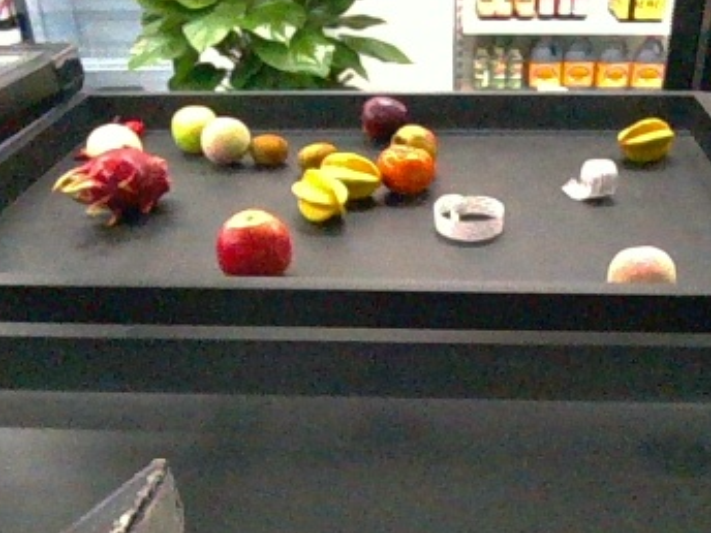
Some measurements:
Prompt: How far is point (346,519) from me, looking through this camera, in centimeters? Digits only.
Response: 70.3

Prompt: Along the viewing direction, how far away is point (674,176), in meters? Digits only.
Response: 1.338

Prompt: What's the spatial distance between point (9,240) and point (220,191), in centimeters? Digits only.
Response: 31.5

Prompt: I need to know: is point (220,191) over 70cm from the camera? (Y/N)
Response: Y

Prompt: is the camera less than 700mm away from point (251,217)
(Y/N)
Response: N

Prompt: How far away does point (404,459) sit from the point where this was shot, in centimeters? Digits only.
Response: 76.5

